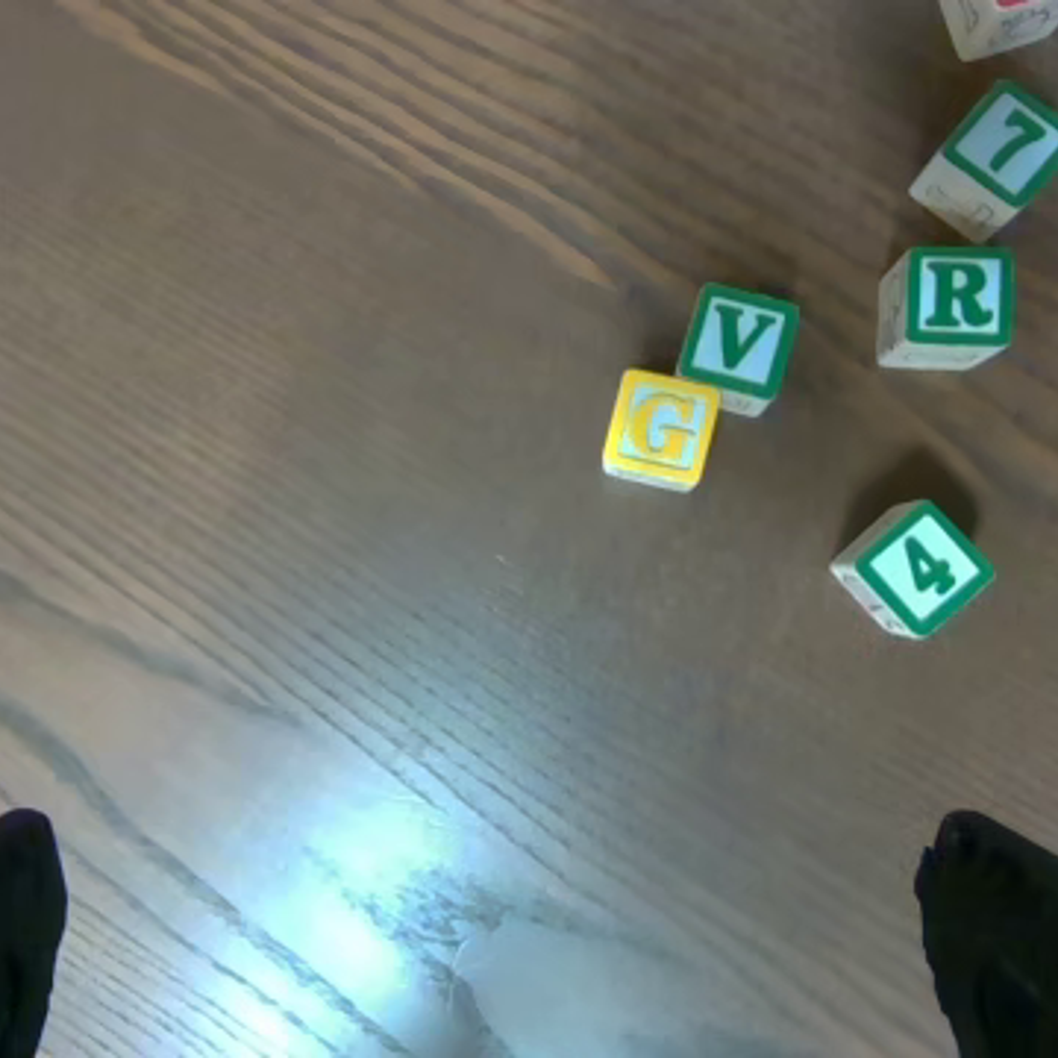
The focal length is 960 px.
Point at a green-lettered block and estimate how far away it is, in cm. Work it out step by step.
Location: (909, 568)
Endpoints: (869, 611), (958, 530)
Apparent size = √((958 − 869)² + (611 − 530)²) = 120 px
True size ≈ 3.4 cm
Distance from the camera = focal length × true size / apparent size = 960 × 3.4 / 120 = 27.2 cm
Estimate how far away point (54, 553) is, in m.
0.34
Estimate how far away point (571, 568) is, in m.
0.32
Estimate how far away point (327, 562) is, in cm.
32.9
